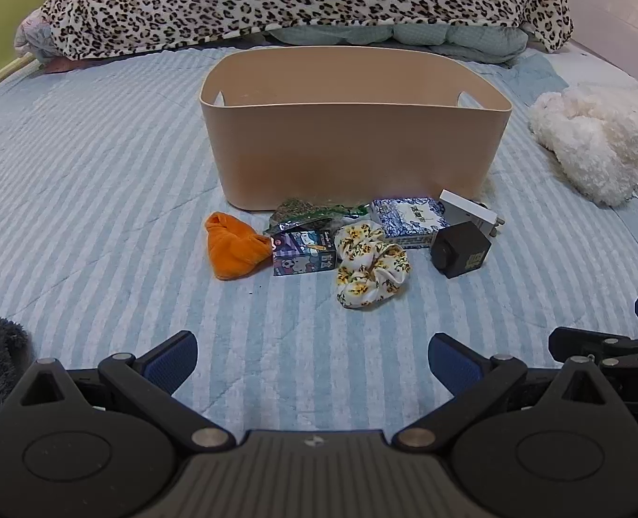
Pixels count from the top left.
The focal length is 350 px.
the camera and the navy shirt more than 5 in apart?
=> navy shirt not visible
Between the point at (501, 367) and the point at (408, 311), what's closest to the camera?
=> point at (501, 367)
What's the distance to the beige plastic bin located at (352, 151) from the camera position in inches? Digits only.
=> 11.1
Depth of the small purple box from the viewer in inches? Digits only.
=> 10.7
